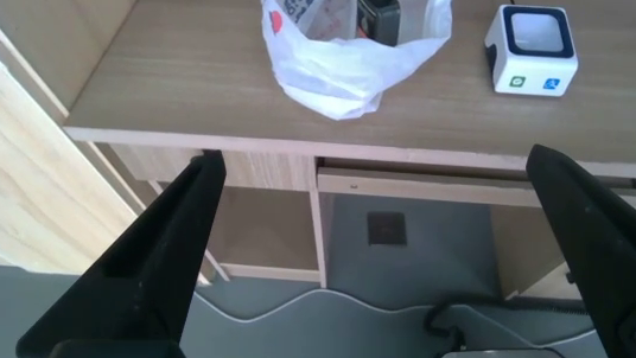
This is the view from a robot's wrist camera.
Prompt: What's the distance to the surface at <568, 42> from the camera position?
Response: Roughly 50.5 cm

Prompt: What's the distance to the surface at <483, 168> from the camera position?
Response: Roughly 56.9 cm

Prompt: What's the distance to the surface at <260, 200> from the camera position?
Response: Roughly 117.0 cm

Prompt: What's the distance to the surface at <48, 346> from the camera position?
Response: Roughly 7.1 cm

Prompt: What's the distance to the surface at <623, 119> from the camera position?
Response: Roughly 51.1 cm

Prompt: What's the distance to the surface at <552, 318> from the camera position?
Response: Roughly 106.3 cm

